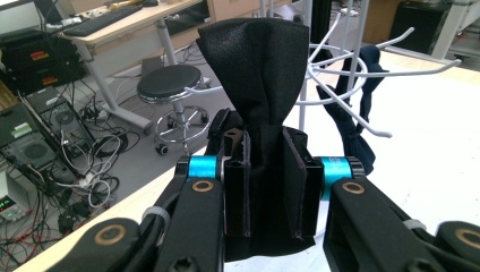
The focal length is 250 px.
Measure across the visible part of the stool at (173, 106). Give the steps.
Real span: about 44.0 cm
Edge pixels: (166, 67), (180, 142)
Span in pixels = sqrt((180 - 166)^2 + (142 - 67)^2) = 76 px
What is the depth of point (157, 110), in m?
1.758
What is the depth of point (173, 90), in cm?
110.2
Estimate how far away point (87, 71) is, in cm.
236.8
